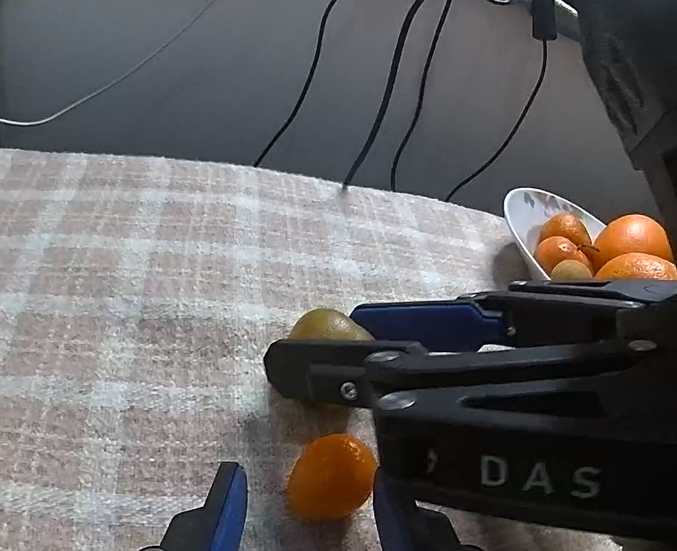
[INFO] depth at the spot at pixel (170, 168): 9.2 in
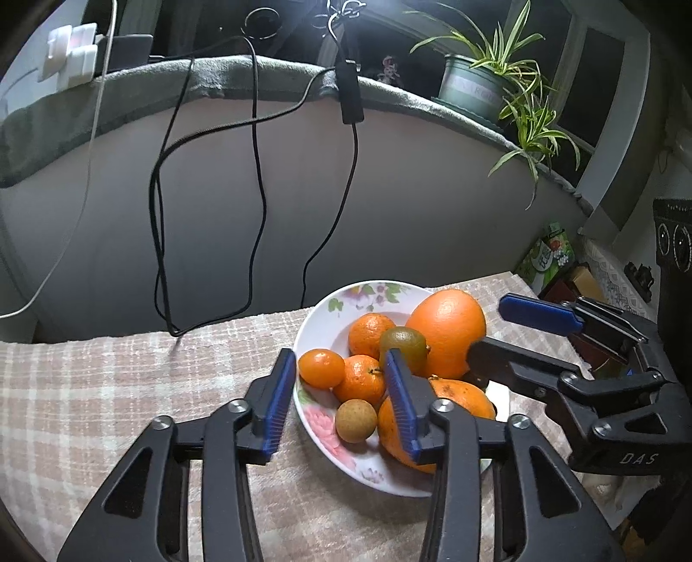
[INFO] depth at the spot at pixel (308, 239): 13.8 in
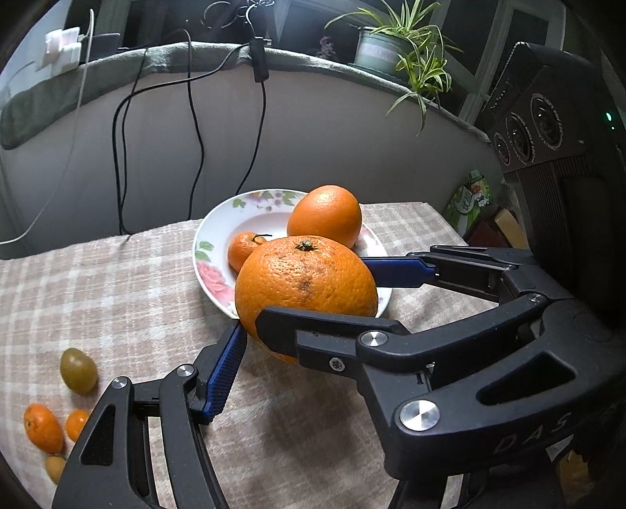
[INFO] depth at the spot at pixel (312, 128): 14.2 in
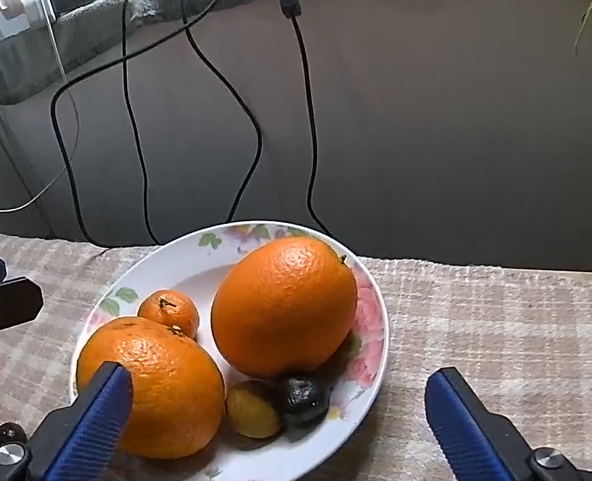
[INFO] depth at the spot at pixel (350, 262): 9.2 in
